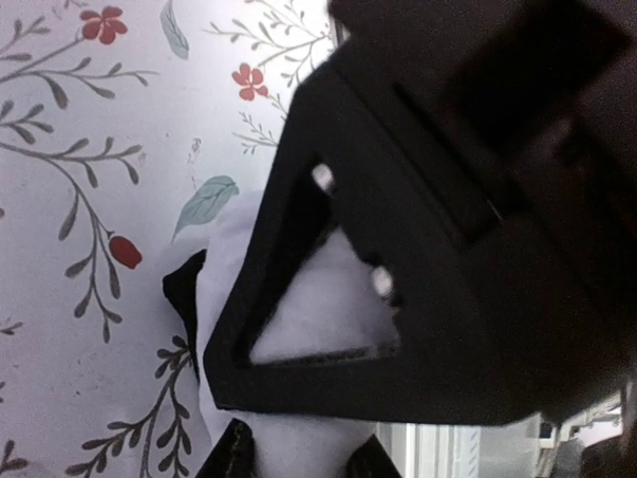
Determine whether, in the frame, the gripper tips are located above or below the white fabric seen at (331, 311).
Below.

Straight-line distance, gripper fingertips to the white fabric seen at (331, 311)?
2 in.

